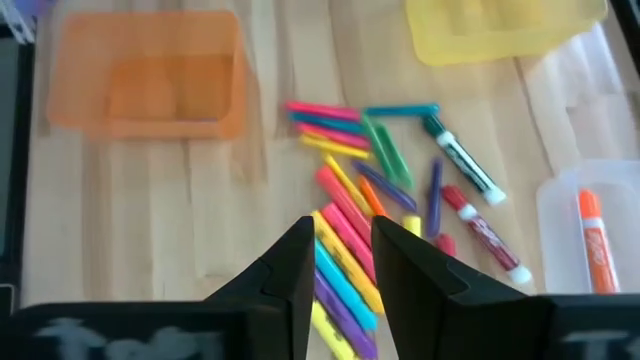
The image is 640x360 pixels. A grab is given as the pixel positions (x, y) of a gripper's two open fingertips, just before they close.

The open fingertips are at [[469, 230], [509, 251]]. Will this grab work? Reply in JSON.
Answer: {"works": false, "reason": "too_narrow"}

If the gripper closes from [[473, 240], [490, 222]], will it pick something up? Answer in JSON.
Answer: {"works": true}

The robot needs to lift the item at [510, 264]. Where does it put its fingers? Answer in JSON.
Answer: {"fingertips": [[470, 244], [496, 222]]}

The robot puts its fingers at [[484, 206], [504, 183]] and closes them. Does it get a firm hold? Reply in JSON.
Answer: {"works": false, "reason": "off_balance"}

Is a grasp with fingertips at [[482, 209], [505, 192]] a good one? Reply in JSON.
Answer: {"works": false, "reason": "off_balance"}

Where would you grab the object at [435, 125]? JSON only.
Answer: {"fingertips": [[442, 161], [468, 144]]}

